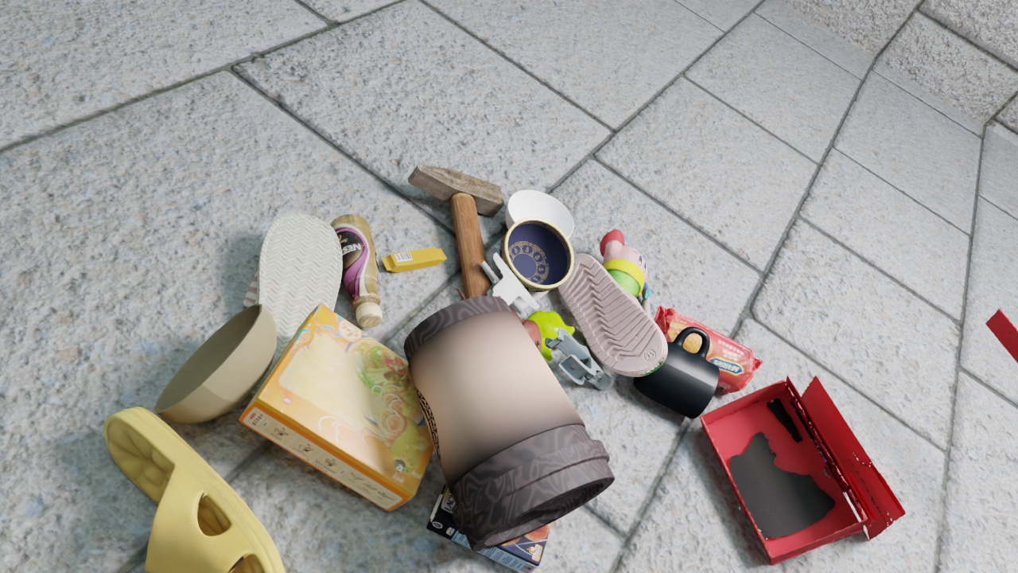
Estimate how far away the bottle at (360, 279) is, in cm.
98.1
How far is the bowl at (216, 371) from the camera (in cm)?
78.4
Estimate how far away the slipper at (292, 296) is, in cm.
91.2
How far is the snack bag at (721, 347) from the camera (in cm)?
110.4
